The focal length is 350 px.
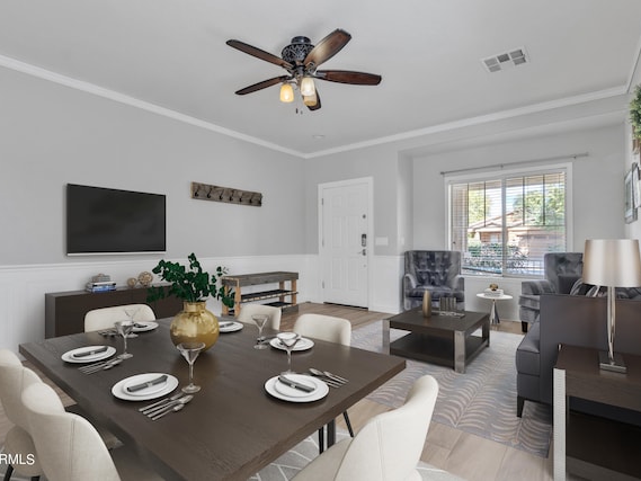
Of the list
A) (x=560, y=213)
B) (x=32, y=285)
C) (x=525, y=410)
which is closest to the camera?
(x=525, y=410)

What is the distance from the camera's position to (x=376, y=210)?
572 cm

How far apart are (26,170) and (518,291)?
19.5 ft

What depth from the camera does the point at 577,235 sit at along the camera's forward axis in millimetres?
4701

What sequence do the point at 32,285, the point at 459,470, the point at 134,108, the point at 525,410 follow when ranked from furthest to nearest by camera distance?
the point at 134,108 > the point at 32,285 > the point at 525,410 > the point at 459,470

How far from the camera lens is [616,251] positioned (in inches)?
68.1

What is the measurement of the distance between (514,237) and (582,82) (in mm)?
2120

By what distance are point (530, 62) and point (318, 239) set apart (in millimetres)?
4008

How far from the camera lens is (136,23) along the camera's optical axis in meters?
2.69

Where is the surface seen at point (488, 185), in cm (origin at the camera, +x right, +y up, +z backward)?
(253, 83, -538)

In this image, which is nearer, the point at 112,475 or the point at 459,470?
the point at 112,475

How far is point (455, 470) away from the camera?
5.85 ft

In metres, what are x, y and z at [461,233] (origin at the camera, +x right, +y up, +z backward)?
(2.21, 0.11, -5.61)

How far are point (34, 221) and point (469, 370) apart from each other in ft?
14.0

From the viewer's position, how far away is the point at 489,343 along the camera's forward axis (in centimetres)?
379

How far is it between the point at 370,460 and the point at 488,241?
17.0 feet

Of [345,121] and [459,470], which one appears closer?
[459,470]

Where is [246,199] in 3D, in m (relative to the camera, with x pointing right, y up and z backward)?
(-1.15, 0.62, -5.40)

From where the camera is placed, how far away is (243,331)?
1902mm

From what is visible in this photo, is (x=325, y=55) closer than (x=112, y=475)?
No

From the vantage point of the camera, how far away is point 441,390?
8.92ft

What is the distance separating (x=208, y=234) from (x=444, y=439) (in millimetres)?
3855

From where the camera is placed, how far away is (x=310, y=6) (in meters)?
2.51
